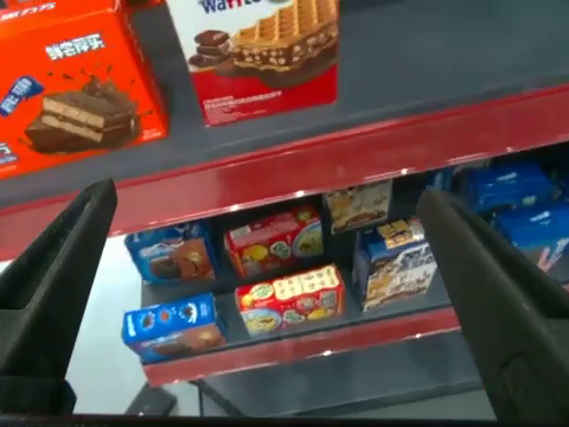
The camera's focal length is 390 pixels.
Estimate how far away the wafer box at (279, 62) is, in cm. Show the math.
Physical size ≈ 9.6 cm
Endpoints: (187, 62), (336, 62)
Size in the image = 336 − 187 = 149 px
Distance = focal length × physical size / size in the image = 390 × 9.6 / 149 = 25.1 cm
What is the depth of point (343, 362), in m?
1.025
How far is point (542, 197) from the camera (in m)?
0.552
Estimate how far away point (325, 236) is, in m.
0.679
